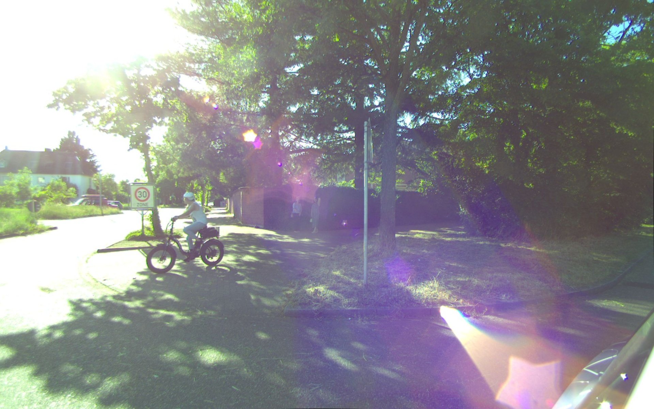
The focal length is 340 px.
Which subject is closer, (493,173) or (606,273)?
(606,273)

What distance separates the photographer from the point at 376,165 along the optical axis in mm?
34307

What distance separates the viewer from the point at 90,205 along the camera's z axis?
1379 inches

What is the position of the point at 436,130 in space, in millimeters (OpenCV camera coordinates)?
(4050, -2393, 12046)

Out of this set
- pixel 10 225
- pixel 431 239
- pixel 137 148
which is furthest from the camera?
pixel 10 225

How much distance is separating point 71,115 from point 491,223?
16033 mm

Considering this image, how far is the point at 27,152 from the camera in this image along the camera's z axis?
64.6 metres

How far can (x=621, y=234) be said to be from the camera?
13.7 metres

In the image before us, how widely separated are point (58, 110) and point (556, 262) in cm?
1494

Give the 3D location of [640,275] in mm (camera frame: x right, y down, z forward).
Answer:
(6832, 1542, 7266)

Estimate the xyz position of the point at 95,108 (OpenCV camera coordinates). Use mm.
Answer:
(-8020, -3122, 11959)

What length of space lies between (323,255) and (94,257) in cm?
621

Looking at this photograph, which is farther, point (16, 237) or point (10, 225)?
point (10, 225)

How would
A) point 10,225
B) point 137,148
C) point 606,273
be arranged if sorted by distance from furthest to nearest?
point 10,225 > point 137,148 > point 606,273

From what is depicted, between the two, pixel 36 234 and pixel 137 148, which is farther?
pixel 36 234

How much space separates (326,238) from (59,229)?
14.0 meters

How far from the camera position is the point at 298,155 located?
1371 centimetres

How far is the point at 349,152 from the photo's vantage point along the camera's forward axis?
14.7 m

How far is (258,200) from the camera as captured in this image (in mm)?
16578

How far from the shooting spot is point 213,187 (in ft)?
99.7

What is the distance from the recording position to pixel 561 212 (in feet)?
38.5

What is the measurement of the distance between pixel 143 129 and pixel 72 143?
7963cm

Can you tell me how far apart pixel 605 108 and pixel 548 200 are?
305cm
